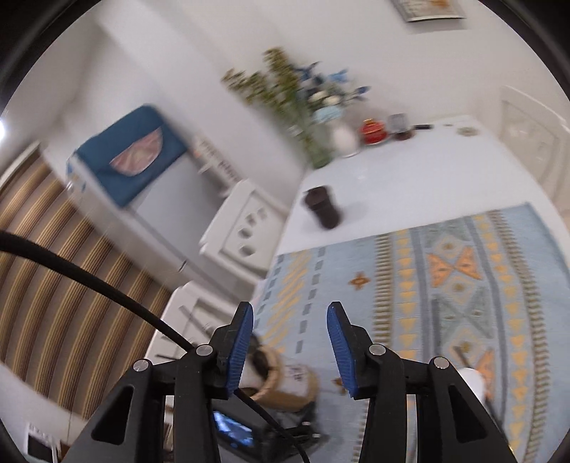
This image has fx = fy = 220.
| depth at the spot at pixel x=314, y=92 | 67.0 cm |
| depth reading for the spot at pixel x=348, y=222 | 55.0 cm |
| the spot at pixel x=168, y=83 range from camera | 58.5 cm |
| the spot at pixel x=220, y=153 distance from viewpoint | 83.8 cm |
